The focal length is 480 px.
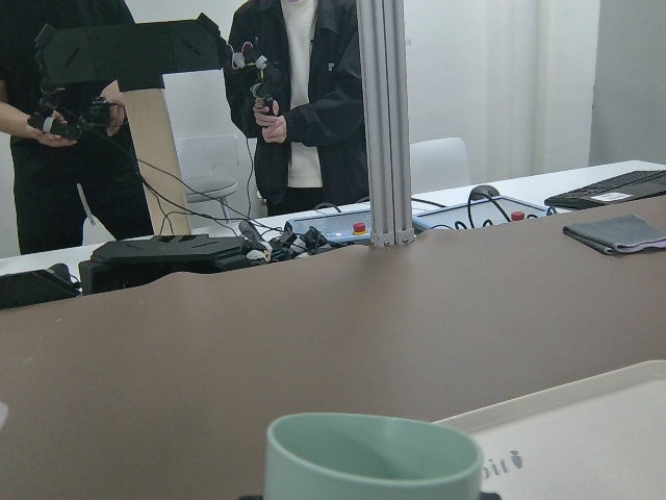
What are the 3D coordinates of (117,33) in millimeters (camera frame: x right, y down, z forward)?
(-511, -517, 1139)

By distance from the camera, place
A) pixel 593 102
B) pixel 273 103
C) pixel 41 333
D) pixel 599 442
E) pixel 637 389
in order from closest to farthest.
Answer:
1. pixel 599 442
2. pixel 637 389
3. pixel 41 333
4. pixel 273 103
5. pixel 593 102

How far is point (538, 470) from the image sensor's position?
0.337 metres

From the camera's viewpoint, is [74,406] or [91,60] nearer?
[74,406]

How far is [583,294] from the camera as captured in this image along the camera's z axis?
22.83 inches

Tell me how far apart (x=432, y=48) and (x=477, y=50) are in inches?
10.48

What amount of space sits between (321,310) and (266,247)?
0.387 metres

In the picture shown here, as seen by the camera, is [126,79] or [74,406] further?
[126,79]

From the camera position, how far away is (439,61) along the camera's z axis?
2690mm

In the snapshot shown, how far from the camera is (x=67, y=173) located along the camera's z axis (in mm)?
1605

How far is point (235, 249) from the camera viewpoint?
80.8cm

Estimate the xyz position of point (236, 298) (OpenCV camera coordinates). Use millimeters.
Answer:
(-132, 62, 662)

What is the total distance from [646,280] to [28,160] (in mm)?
1727

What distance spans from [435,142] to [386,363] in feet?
6.747

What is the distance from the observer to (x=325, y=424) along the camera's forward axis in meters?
0.186

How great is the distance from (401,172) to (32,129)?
1.287 m

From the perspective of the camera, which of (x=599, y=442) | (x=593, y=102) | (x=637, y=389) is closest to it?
(x=599, y=442)

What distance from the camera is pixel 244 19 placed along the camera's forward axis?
152.4cm

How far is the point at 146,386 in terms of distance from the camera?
478mm

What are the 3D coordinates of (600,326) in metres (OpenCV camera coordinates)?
(0.281, 0.077, 0.508)

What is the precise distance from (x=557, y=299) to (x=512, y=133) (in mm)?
2303

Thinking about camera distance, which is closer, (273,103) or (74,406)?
(74,406)

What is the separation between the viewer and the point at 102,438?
0.410 meters
